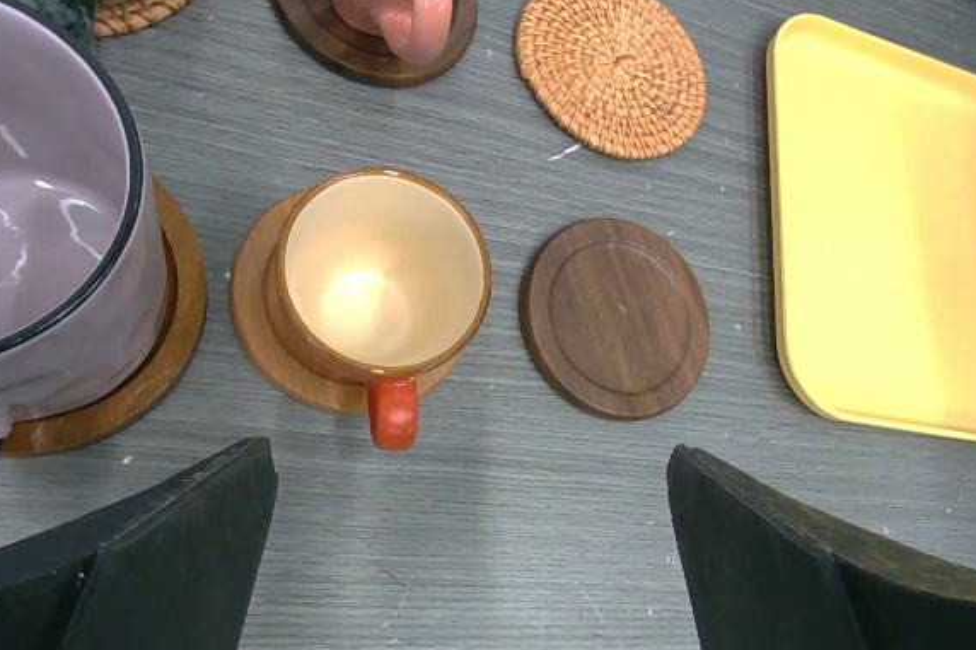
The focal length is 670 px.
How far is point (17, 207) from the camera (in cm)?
20.5
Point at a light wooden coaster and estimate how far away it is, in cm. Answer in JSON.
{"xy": [330, 394], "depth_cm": 23.9}
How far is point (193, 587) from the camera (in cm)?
10.7
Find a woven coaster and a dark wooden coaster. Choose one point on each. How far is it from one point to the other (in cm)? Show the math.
Woven coaster: pixel (610, 62), depth ~ 31.4 cm
Dark wooden coaster: pixel (613, 307), depth ~ 28.6 cm
Offset in the image plane ~ 11.9 cm
Depth offset = 31.4 - 28.6 = 2.8 cm
Total distance = sqrt(offset in the image plane**2 + depth offset**2) = sqrt(11.9**2 + 2.8**2) = 12.2 cm
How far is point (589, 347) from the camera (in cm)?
27.8
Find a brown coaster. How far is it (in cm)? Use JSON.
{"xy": [348, 52], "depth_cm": 26.9}
